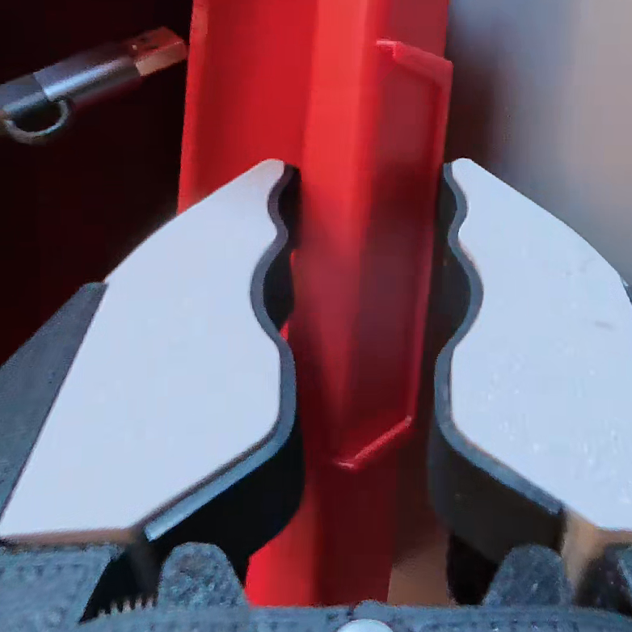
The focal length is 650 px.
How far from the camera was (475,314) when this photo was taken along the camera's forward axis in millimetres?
88

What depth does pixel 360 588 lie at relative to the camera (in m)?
0.139

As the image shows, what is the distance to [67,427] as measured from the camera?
7.8 cm

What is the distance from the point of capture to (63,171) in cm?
17.2

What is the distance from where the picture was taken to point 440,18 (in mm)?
118

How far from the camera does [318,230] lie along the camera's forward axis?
0.117m
